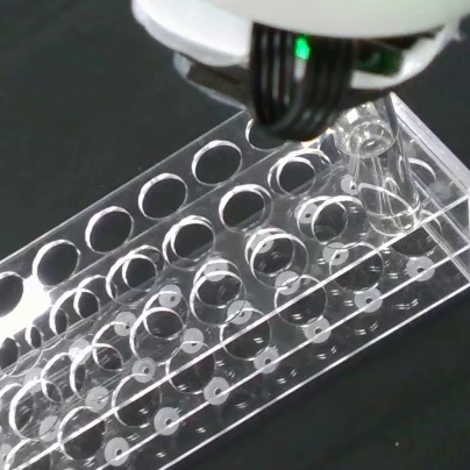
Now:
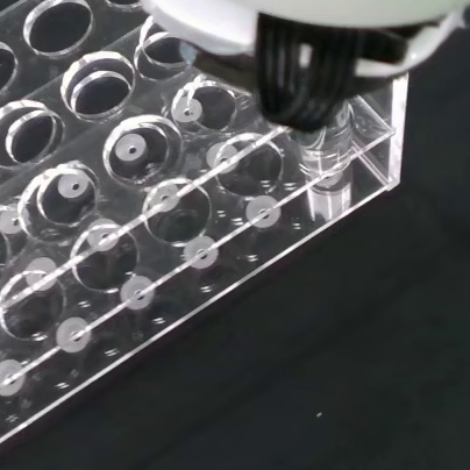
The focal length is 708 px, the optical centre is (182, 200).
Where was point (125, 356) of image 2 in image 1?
[261, 413]
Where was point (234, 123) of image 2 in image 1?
[347, 235]
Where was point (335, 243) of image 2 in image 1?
[430, 328]
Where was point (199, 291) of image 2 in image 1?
[319, 363]
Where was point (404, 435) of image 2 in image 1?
out of view
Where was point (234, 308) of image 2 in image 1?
[348, 378]
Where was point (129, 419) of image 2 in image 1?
[266, 463]
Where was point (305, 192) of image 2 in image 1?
[404, 285]
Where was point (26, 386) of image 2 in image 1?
[184, 434]
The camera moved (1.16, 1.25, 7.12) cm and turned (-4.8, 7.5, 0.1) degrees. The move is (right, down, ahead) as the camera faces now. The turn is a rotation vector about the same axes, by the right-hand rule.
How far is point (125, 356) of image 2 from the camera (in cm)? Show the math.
In image 1: (261, 413)
Lens distortion: small
Without the rotation = (261, 413) rotated by (4.8, -7.5, -0.1) degrees = (168, 349)
Shift in x = 168 - 125 = 43 px
Pixels from centre = 168 - 182 = -14 px
Depth = (focal length × move right - pixels from centre × move ahead) / shift = (708 × 1.16 - (-14) × 7.12) / 43 = (821.28 - (-99.68)) / 43 = 920.96 / 43 = 21.4 cm
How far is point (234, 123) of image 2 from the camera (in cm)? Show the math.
In image 1: (347, 235)
Lens distortion: small
Without the rotation = (347, 235) rotated by (4.8, -7.5, -0.1) degrees = (252, 175)
Shift in y = 175 - 123 = 52 px
Pixels from centre = 175 - 200 = -25 px
Depth = (focal length × move down - pixels from centre × move ahead) / shift = (708 × 1.25 - (-25) × 7.12) / 52 = (885 - (-178)) / 52 = 1063 / 52 = 20.4 cm
